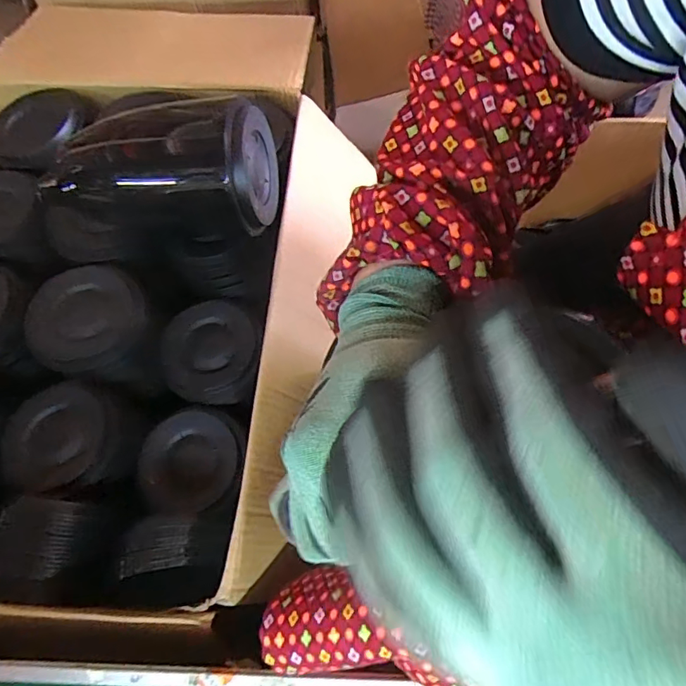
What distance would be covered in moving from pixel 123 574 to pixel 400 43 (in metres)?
1.378

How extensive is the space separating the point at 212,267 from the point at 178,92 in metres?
0.262

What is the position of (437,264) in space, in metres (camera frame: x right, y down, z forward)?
(0.048, -0.040, 0.249)

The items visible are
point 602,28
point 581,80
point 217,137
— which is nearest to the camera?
point 602,28

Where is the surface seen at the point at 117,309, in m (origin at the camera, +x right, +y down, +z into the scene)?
(-0.244, -0.036, 0.535)

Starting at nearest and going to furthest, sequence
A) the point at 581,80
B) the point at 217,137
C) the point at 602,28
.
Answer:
the point at 602,28
the point at 581,80
the point at 217,137

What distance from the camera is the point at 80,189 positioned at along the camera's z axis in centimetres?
49.4

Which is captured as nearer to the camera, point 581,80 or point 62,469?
point 581,80

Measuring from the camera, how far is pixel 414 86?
0.316 metres

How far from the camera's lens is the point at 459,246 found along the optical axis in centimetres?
23.6

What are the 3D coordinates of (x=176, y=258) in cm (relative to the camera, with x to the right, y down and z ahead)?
(-18.3, -9.3, 54.3)

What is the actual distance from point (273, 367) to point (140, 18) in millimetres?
650

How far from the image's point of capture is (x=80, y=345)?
52.0 cm

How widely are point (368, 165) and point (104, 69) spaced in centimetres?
52.4

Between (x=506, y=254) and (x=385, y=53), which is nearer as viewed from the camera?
(x=506, y=254)

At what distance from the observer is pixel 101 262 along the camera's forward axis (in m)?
0.561

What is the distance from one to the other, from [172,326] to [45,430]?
166 mm

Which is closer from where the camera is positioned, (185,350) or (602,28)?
(602,28)

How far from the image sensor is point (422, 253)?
0.244 m

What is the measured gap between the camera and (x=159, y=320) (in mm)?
556

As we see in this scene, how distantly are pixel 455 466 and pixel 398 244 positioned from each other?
14.8 centimetres

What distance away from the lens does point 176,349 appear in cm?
56.0

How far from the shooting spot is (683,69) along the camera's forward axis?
220 mm
